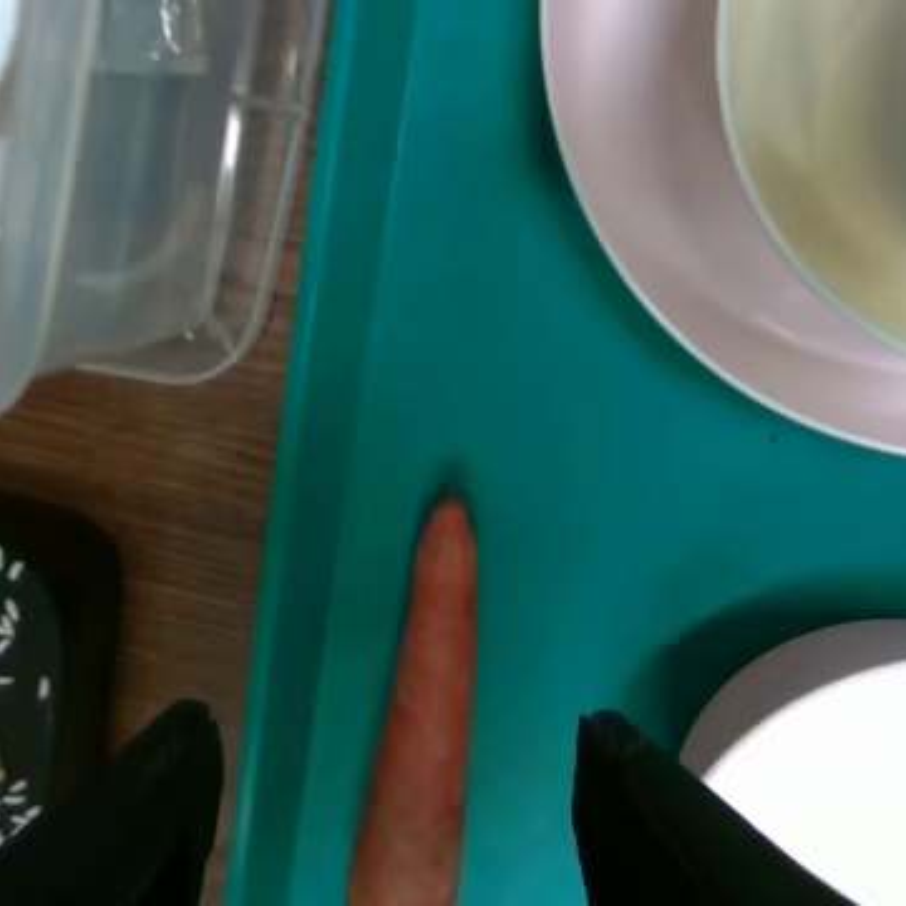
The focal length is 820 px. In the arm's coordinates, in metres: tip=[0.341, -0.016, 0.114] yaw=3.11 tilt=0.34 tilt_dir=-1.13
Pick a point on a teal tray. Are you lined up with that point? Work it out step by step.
Teal tray: pixel (695, 532)
Going straight down, the gripper lands at: (465, 525)
Error right in the picture ≈ 0.056 m
Error up in the picture ≈ -0.001 m
Picture right, in the arm's axes = (cos(yaw), sin(yaw)) = (cos(3.11), sin(3.11)) = (-1.000, 0.032)
Picture up, in the arm's axes = (-sin(yaw), cos(yaw)) = (-0.032, -1.000)
Move = error right × picture right + error up × picture up = 0.056 × (-1.000, 0.032) + (-0.001) × (-0.032, -1.000) = (-0.056, 0.003) m
Target = tip + move = (0.341, -0.016) + (-0.056, 0.003) = (0.285, -0.013) m
Length of the move = √((-0.056)² + 0.003²) = 0.056 m
Lined up (within 0.02 m)? 0.056 ≥ 0.02, so no
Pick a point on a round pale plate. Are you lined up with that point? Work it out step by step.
Round pale plate: pixel (630, 49)
Going straight down, the gripper lands at: (465, 525)
Error right in the picture ≈ 0.034 m
Error up in the picture ≈ 0.107 m
Picture right, in the arm's axes = (cos(yaw), sin(yaw)) = (cos(3.11), sin(3.11)) = (-1.000, 0.032)
Picture up, in the arm's axes = (-sin(yaw), cos(yaw)) = (-0.032, -1.000)
Move = error right × picture right + error up × picture up = 0.034 × (-1.000, 0.032) + 0.107 × (-0.032, -1.000) = (-0.037, -0.106) m
Target = tip + move = (0.341, -0.016) + (-0.037, -0.106) = (0.304, -0.122) m
Length of the move = √((-0.037)² + (-0.106)²) = 0.112 m
Lined up (within 0.02 m)? 0.112 ≥ 0.02, so no
